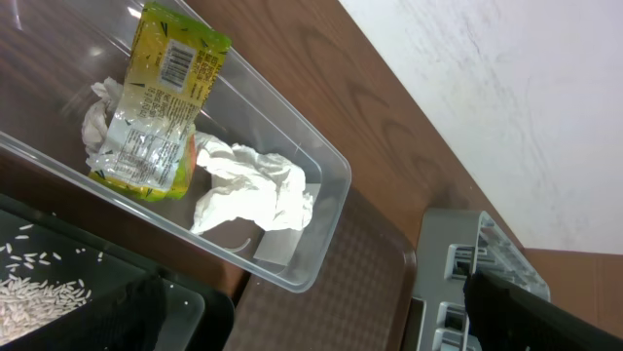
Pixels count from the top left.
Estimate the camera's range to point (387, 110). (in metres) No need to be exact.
approximately 0.54 metres
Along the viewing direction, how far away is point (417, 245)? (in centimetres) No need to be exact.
approximately 57 centimetres
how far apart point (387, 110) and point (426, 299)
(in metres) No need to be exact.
approximately 0.32 metres
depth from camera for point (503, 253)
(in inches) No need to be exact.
approximately 26 inches
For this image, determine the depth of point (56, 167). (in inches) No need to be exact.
approximately 7 inches
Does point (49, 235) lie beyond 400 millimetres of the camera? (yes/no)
no
